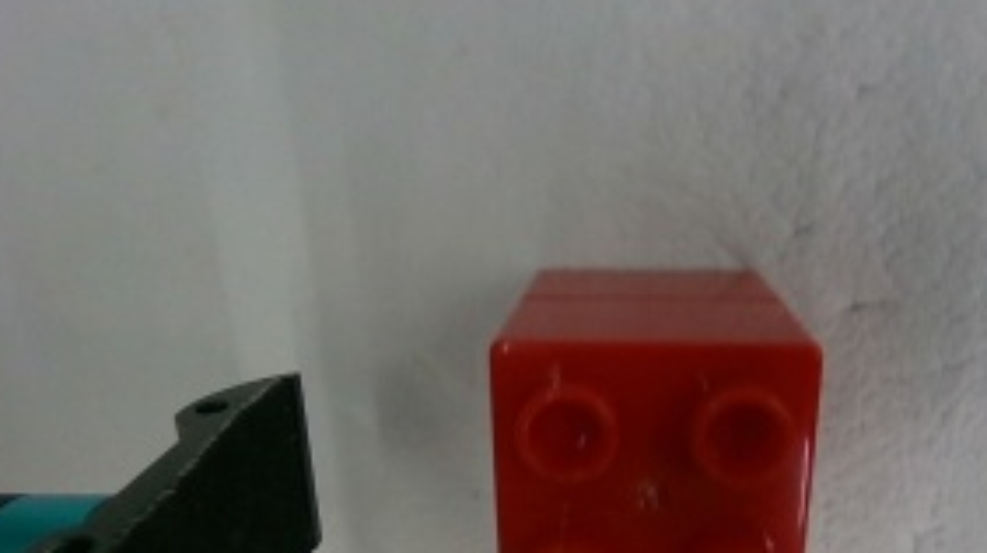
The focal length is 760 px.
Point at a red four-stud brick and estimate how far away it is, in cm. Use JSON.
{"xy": [652, 467], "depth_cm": 7.9}
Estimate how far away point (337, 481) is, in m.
0.125
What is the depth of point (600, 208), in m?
0.109
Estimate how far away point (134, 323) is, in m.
0.118
